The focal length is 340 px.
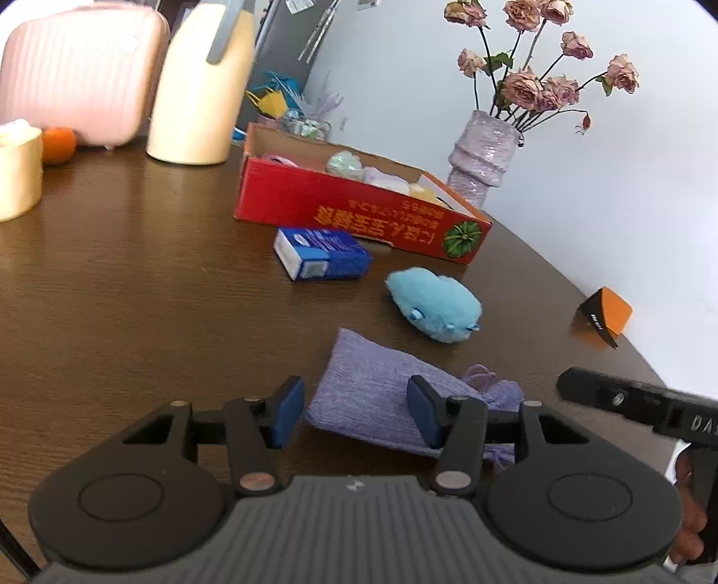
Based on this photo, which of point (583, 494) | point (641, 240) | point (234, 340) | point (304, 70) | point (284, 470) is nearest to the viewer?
point (583, 494)

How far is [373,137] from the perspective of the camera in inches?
60.48

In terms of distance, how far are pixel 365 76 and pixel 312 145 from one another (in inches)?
61.49

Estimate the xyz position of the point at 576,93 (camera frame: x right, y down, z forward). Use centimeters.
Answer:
(47.5, -44.7, 50.6)

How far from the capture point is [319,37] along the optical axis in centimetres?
230.4

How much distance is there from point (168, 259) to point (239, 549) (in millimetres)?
256

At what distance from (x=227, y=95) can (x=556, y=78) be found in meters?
0.603

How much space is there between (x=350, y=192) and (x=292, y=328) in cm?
17.8

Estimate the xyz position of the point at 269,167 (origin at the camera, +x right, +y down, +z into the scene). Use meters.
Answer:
(-0.085, -0.130, 0.303)

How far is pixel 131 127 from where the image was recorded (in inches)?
15.00

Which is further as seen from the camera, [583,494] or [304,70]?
[304,70]

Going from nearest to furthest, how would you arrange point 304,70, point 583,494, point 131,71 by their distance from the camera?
point 583,494 < point 131,71 < point 304,70

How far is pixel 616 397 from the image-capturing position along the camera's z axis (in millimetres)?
131

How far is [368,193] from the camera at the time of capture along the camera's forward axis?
0.352 meters

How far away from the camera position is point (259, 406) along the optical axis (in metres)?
0.097

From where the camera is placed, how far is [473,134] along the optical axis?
641mm

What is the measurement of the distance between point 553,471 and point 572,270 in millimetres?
790

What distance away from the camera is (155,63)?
338mm

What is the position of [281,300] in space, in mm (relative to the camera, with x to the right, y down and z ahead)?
(-58, 1, 256)

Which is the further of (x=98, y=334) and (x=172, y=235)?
(x=172, y=235)

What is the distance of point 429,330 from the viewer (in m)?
0.274

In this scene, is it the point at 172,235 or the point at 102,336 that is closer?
the point at 102,336

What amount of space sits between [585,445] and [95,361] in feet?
0.730
